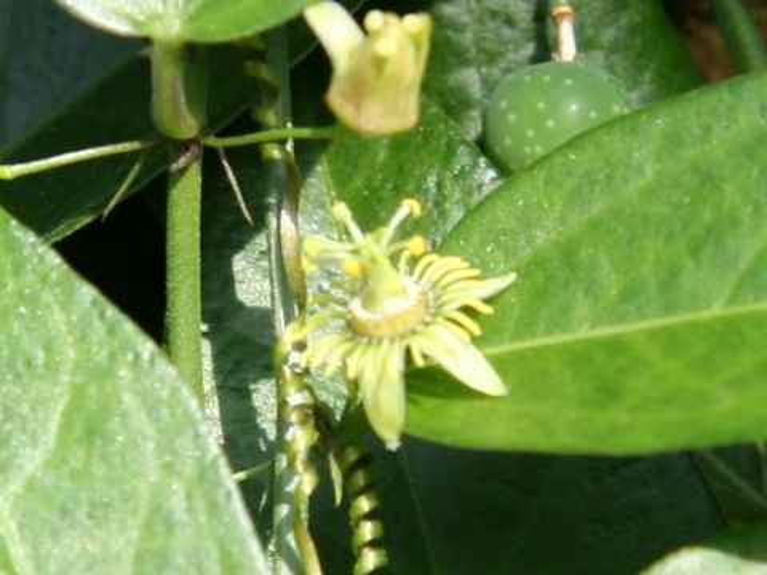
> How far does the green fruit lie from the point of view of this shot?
7.3 inches.
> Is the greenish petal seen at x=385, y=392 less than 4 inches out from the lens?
no
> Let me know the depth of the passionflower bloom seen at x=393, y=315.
It's roughly 6.6 inches from the lens.
